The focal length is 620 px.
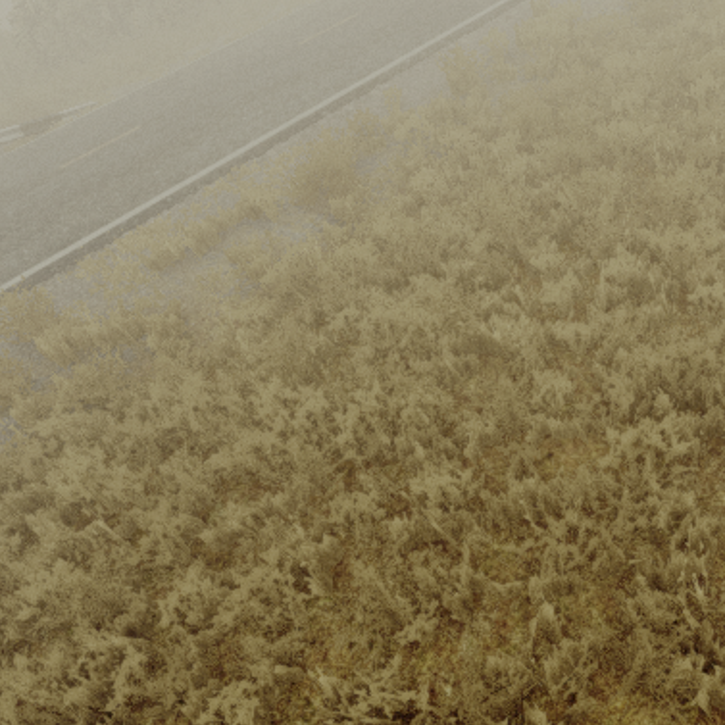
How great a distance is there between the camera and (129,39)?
21.4m

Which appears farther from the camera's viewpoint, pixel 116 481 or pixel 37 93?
pixel 37 93

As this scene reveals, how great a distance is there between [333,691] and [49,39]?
23775mm

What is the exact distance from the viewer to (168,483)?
575 centimetres

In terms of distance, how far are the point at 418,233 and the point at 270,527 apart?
392 centimetres

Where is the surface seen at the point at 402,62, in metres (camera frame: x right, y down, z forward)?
(0.86, -5.77, 12.09)

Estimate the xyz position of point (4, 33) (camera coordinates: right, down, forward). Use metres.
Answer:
(-11.41, -10.70, 22.50)

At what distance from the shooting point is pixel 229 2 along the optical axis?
20964 mm

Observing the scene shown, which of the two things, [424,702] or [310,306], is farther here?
[310,306]

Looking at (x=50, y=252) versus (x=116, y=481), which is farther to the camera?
(x=50, y=252)

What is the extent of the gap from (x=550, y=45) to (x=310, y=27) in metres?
7.83

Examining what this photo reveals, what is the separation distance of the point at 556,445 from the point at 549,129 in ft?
15.8

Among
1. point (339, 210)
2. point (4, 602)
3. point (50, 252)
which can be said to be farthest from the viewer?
point (50, 252)

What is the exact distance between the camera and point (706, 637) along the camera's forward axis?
10.5 ft

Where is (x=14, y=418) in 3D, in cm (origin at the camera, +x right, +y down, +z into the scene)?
(-366, 62, 725)

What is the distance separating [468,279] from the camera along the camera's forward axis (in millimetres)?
6557

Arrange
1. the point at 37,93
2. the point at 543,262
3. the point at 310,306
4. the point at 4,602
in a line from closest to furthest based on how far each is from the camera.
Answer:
1. the point at 4,602
2. the point at 543,262
3. the point at 310,306
4. the point at 37,93

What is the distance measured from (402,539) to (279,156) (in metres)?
7.88

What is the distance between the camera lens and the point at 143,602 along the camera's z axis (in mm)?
4968

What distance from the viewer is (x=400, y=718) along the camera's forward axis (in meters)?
3.81

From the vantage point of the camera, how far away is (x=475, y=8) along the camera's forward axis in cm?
1306

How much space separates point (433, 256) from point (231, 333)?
99.0 inches

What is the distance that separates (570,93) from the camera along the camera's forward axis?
345 inches
